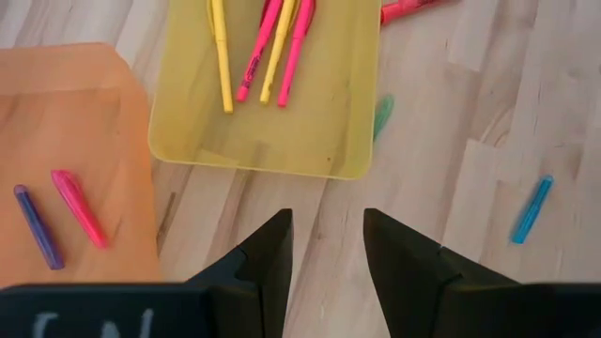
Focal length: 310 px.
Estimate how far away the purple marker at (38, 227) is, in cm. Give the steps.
Real size ≈ 8.9 cm
Edge pixels: (19, 185), (58, 269)
Size in pixels = sqrt((58 - 19)^2 + (269 - 185)^2) = 93 px
Depth = focal length * real size / size in pixels = 310 * 8.9 / 93 = 29.7 cm
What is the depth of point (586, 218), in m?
0.346
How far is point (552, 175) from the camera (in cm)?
34.8
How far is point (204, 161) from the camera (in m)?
0.312
